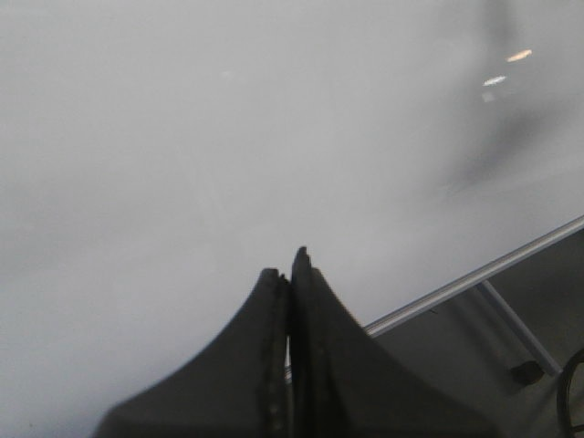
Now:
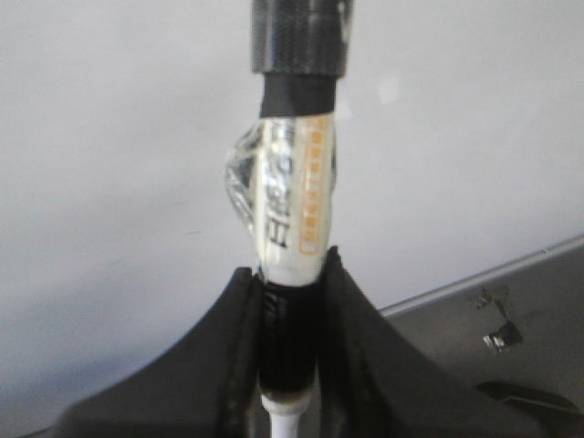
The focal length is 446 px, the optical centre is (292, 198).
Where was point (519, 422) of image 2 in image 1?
on the gripper
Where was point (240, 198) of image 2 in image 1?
out of view
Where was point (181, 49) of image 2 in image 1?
out of view
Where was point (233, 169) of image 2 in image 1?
out of view
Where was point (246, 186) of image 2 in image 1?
out of view
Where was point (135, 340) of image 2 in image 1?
out of view
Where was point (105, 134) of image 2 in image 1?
out of view
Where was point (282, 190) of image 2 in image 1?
out of view
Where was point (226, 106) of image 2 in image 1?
out of view
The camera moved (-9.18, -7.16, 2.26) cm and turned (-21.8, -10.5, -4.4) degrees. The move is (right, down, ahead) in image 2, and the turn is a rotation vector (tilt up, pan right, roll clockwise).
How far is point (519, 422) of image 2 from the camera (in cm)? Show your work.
Same point in image 1: it moves with the camera, so can't triangulate
Estimated depth ≈ 6.1 cm
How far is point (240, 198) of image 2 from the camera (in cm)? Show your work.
Same point in image 1: out of view, so can't triangulate
Estimated depth ≈ 10.8 cm
